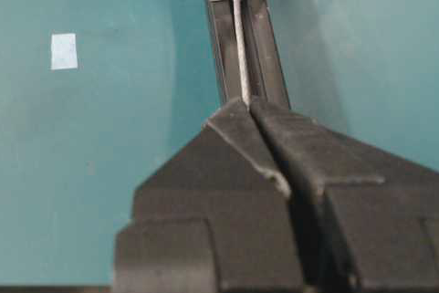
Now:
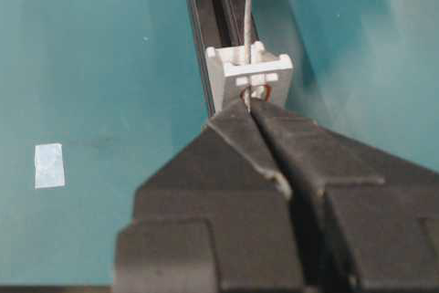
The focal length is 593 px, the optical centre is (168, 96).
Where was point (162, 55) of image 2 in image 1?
out of view
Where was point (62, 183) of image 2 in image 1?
[75, 66]
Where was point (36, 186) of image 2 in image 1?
[52, 68]
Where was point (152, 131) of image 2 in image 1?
[156, 23]
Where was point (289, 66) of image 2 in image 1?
out of view
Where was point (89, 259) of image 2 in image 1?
[98, 127]
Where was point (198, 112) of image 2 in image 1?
[198, 7]
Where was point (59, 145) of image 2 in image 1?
[73, 35]
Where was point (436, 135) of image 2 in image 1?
[416, 25]
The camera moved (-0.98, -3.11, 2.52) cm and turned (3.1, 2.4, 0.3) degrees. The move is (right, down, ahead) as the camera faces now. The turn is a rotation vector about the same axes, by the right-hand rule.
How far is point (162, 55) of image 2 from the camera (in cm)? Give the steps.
In image 1: out of view, so can't triangulate
Depth ~ 24.8 cm
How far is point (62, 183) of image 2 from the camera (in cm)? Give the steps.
In image 1: (75, 66)
Lens distortion: small
With the camera's turn undone = (75, 66) rotated by (-3.1, -2.4, -0.3) degrees = (49, 99)
Disparity in y = 99 - 183 = -84 px
Pixels from centre = 99 - 96 = 3 px
Depth = (focal length * move down - pixels from centre * move ahead) / disparity = (593 * (-3.11) - 3 * 2.52) / (-84) = (-1844.23 - 7.56) / (-84) = -1851.79 / (-84) = 22.0 cm
